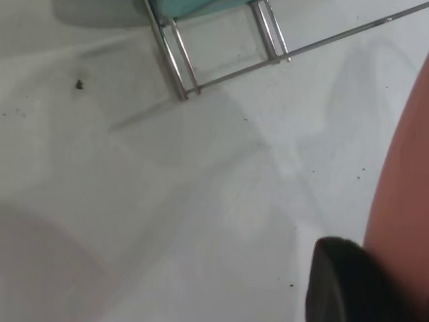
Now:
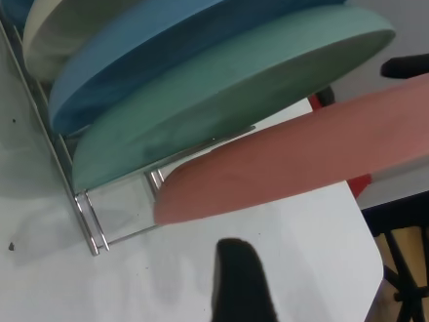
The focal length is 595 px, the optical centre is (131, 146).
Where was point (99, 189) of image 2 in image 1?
[191, 21]
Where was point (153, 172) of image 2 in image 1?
[260, 3]
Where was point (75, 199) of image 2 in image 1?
[160, 31]
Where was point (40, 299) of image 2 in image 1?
[116, 149]
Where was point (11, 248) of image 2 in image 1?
[80, 87]
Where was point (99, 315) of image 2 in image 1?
[188, 172]
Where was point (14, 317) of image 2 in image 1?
[84, 168]
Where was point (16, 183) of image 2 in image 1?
[86, 8]
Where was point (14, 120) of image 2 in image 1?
out of view
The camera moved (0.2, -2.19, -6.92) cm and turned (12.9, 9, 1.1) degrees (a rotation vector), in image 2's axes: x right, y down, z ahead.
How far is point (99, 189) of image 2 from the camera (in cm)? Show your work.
In image 1: (191, 21)
Lens distortion: small
Corrected for the turn = (191, 21) rotated by (-12.9, -9, -1.1) degrees = (96, 157)
Shift in y = 157 - 189 = -32 px
Pixels from centre = 157 - 146 = 11 px
Depth = (focal length * move down - pixels from centre * move ahead) / shift = (595 * (-2.19) - 11 * (-6.92)) / (-32) = (-1303.05 - (-76.12)) / (-32) = -1226.93 / (-32) = 38.3 cm
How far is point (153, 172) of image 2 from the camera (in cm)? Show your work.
In image 1: (260, 3)
Lens distortion: small
Corrected for the turn = (260, 3) rotated by (-12.9, -9, -1.1) degrees = (161, 140)
Shift in y = 140 - 172 = -32 px
Pixels from centre = 140 - 146 = -6 px
Depth = (focal length * move down - pixels from centre * move ahead) / shift = (595 * (-2.19) - (-6) * (-6.92)) / (-32) = (-1303.05 - 41.52) / (-32) = -1344.57 / (-32) = 42.0 cm
